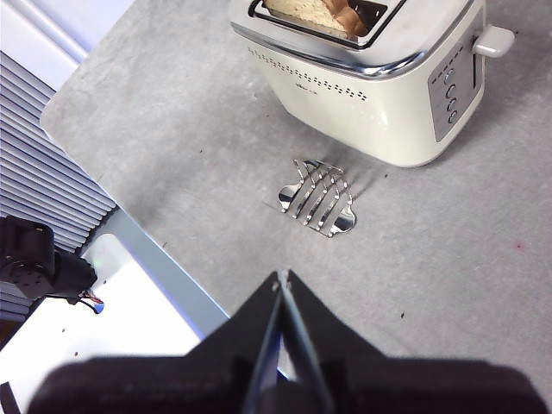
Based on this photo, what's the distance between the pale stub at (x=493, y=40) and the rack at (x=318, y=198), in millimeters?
244 mm

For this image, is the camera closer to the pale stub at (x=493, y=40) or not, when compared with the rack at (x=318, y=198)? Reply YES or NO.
YES

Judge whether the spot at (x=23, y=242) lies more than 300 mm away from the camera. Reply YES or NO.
YES

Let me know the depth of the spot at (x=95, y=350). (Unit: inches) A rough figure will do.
21 in

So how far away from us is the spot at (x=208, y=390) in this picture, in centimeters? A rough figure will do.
5 cm

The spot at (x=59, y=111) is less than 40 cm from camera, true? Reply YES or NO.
NO

